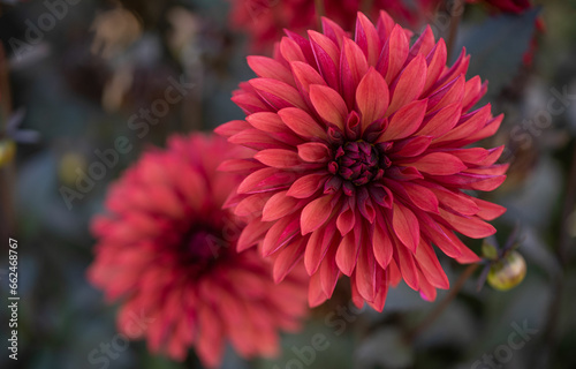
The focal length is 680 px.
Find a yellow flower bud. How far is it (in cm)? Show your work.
Position in the image: (507, 272)
Opposite edges: (492, 286), (523, 257)
Size in the image = √((523 − 492)² + (286 − 257)²) = 42 px
Real size ≈ 1.6 cm
Depth = focal length × real size / size in the image = 680 × 1.6 / 42 = 25.9 cm
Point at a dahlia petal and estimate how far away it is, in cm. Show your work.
Position in the image: (471, 181)
Opposite edges: (431, 178), (501, 182)
Size in the image = √((501 − 431)² + (182 − 178)²) = 70 px
Real size ≈ 2.2 cm
Depth = focal length × real size / size in the image = 680 × 2.2 / 70 = 21.4 cm
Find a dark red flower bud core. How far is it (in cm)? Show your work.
Position in the image: (357, 163)
Opposite edges: (334, 158), (383, 170)
Size in the image = √((383 − 334)² + (170 − 158)²) = 50 px
Real size ≈ 1.7 cm
Depth = focal length × real size / size in the image = 680 × 1.7 / 50 = 23.1 cm
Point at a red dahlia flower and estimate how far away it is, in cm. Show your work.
Position in the image: (364, 159)
Opposite edges: (316, 32), (426, 298)
Size in the image = √((426 − 316)² + (298 − 32)²) = 288 px
Real size ≈ 9.4 cm
Depth = focal length × real size / size in the image = 680 × 9.4 / 288 = 22.2 cm
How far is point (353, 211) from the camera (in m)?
0.23
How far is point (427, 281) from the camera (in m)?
0.22
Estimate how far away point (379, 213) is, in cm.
23.0
